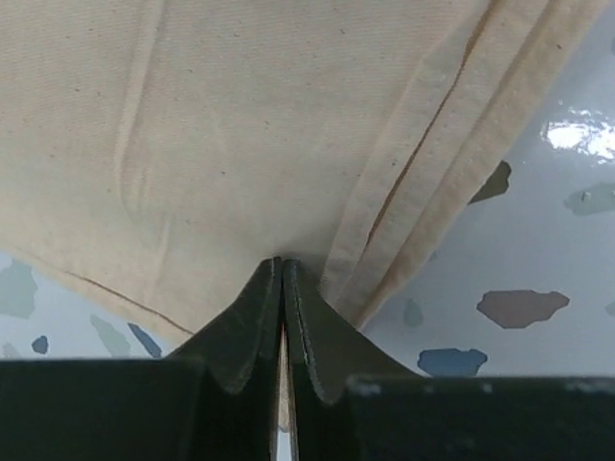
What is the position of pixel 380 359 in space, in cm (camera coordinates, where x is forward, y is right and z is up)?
(8.2, 1.1, -2.0)

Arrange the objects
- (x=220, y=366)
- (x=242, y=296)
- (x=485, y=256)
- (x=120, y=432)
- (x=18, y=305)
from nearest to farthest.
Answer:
1. (x=120, y=432)
2. (x=220, y=366)
3. (x=242, y=296)
4. (x=485, y=256)
5. (x=18, y=305)

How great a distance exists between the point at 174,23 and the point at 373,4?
49 millimetres

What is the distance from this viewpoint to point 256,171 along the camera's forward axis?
0.14 m

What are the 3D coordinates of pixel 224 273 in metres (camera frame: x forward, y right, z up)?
(0.157, -0.025, -0.013)

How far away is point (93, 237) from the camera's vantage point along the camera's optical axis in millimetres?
168

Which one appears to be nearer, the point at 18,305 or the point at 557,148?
the point at 557,148

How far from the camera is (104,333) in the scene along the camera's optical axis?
19.0 cm

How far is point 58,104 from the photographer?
14.6cm

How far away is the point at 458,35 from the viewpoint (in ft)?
0.36

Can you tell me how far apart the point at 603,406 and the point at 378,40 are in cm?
9.7

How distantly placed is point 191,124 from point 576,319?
0.11 m

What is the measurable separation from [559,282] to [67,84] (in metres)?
0.14

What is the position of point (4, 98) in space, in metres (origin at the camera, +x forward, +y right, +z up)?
(0.150, -0.089, 0.039)

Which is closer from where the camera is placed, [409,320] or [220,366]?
[220,366]

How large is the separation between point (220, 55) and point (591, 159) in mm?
89

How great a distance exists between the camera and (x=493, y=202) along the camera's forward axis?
128 millimetres

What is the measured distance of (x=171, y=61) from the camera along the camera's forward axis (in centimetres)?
13.1

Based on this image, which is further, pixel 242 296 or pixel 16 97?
pixel 16 97

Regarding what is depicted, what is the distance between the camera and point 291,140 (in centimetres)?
13.0

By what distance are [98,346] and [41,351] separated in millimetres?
31

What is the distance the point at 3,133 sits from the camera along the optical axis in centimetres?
15.6

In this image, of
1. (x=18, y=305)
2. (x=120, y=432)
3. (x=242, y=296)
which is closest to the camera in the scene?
(x=120, y=432)
